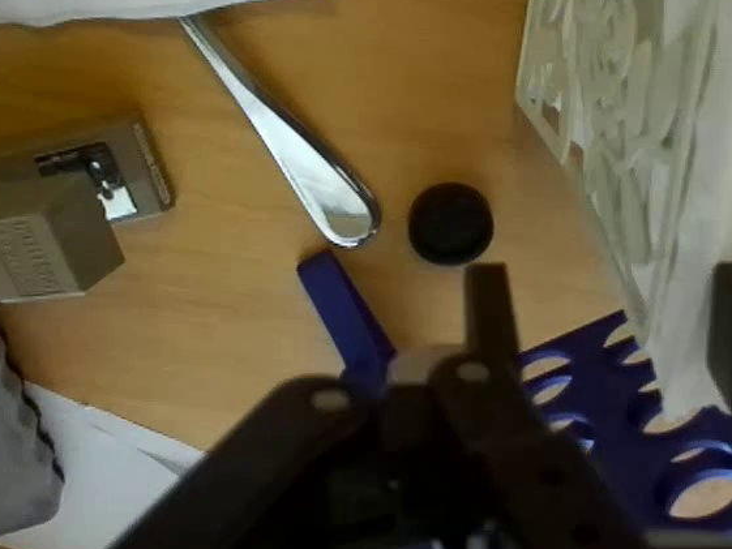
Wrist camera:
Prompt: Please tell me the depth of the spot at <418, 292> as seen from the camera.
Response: Its depth is about 366 mm.

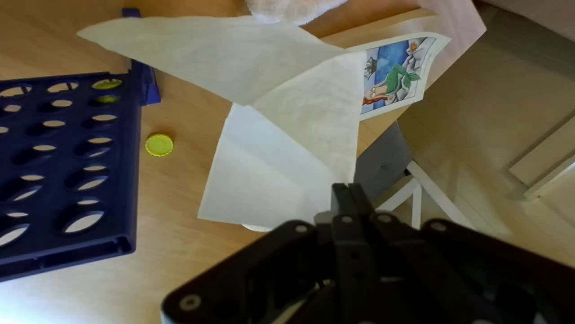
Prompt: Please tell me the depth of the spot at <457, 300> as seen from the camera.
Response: Its depth is about 76 mm.

